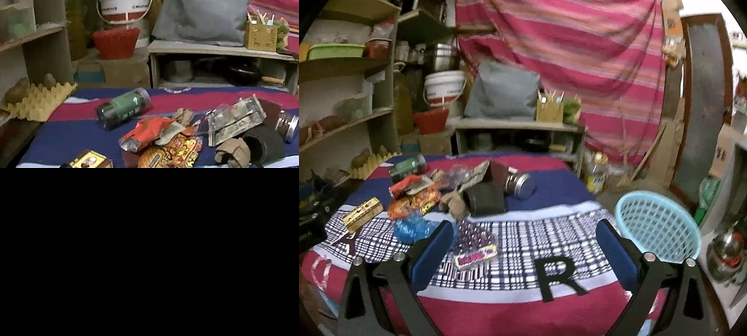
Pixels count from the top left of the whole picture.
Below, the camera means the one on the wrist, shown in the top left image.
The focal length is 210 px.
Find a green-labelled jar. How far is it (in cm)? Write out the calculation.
Position in the image: (126, 108)
Endpoints: (117, 96), (129, 119)
Apparent size = sqrt((129 - 117)**2 + (119 - 96)**2) = 26 px
Real size ~ 6.0 cm
Depth = focal length * real size / apparent size = 210 * 6.0 / 26 = 48.5 cm
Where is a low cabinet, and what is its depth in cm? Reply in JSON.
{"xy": [224, 67], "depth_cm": 103.8}
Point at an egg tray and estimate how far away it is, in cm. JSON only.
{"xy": [41, 101], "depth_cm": 72.7}
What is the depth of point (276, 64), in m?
0.947
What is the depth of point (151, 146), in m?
0.357
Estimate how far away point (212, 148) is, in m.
0.382
